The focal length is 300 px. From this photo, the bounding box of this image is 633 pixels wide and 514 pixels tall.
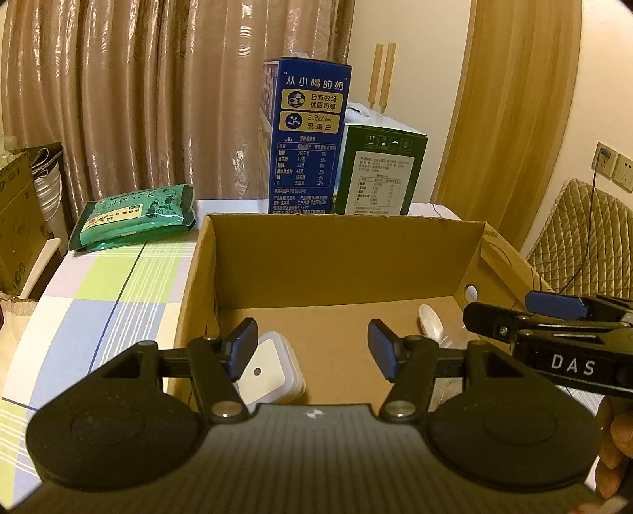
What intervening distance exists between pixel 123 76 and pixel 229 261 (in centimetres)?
106.4

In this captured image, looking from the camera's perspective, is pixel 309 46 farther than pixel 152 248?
Yes

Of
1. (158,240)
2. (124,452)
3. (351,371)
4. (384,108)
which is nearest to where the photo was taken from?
(124,452)

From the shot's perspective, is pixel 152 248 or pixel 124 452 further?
pixel 152 248

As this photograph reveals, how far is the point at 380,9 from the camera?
74.4 cm

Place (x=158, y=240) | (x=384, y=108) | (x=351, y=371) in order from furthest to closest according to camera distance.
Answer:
(x=384, y=108)
(x=158, y=240)
(x=351, y=371)

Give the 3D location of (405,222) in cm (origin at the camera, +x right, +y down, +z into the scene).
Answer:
(8.8, -4.1, 29.9)

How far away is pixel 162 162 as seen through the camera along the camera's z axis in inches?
41.56

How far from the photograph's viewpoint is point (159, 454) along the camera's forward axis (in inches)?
1.69

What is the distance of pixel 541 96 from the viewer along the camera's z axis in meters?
0.565

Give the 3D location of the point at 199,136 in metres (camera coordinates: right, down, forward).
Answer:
(-0.484, -0.505, 1.066)

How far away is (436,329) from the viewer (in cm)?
31.1

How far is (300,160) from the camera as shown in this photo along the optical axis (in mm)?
356

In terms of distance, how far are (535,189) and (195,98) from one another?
1270 millimetres

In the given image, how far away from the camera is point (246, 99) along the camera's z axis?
1019 millimetres

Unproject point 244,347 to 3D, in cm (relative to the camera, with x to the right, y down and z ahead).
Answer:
(-3.0, 3.5, 11.4)

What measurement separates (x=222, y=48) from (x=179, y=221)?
0.968 meters

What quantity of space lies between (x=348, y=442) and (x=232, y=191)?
1.253m

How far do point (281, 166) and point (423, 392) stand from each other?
332 millimetres

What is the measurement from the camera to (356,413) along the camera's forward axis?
0.061m

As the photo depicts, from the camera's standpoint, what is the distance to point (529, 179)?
28.56 inches

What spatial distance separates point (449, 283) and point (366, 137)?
221 millimetres
